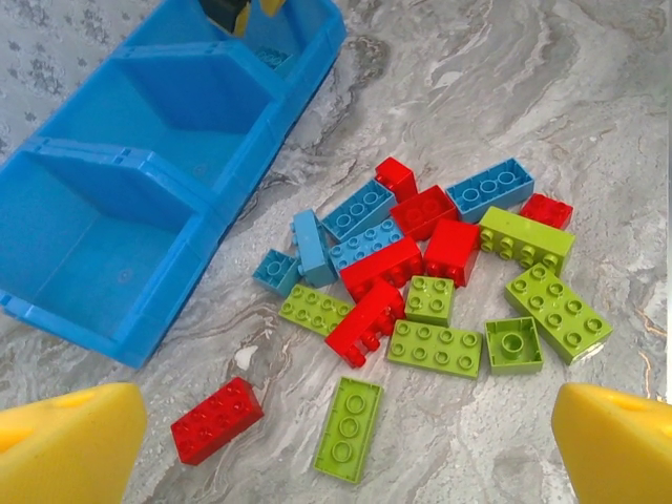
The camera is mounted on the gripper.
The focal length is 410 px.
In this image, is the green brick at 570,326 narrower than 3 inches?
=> Yes
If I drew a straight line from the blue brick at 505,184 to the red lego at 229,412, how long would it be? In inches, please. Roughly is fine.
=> 11
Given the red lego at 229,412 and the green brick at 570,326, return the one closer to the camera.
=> green brick
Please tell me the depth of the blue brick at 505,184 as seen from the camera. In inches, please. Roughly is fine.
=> 13
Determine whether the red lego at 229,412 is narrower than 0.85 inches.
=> No
